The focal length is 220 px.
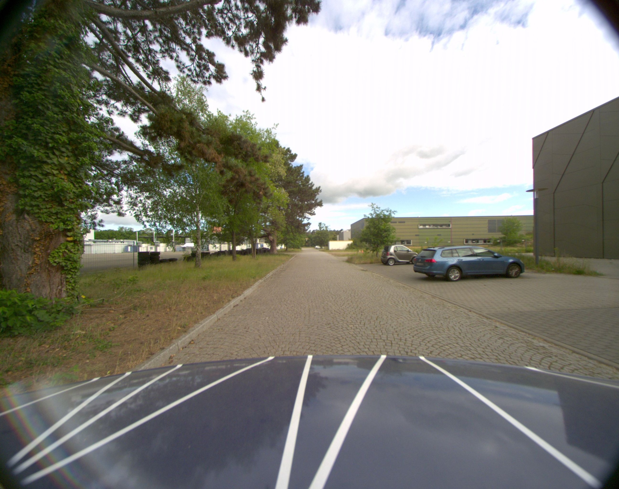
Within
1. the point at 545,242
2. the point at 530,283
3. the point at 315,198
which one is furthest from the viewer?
the point at 315,198

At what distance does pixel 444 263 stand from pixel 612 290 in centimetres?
458

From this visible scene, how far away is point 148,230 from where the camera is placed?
39.8 feet

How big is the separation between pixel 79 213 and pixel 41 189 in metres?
0.53

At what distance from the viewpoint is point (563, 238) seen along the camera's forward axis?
52.7 ft

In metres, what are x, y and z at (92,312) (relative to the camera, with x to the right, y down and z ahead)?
(-4.16, 1.25, 4.14)

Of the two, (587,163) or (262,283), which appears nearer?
(262,283)

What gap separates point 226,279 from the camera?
865 cm

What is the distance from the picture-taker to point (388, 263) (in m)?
16.5

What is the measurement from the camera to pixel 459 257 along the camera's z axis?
924 centimetres

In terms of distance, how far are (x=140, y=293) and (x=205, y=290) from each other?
67.9 inches

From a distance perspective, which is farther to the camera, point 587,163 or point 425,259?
point 587,163

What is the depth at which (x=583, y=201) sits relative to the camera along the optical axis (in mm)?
14902

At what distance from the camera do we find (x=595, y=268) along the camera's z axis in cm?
1127

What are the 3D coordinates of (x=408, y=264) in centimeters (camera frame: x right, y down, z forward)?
(772, 141, 1726)

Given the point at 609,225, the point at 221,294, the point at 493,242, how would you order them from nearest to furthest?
the point at 221,294 → the point at 609,225 → the point at 493,242

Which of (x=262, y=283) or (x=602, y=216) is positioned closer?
(x=262, y=283)

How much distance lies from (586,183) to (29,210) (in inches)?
1022

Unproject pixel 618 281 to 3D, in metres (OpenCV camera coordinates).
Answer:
(11.43, 1.29, 8.08)

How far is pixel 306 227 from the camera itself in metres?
39.2

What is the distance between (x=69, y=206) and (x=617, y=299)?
1283 centimetres

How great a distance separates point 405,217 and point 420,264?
224ft

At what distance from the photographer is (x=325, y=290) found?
8.15 metres
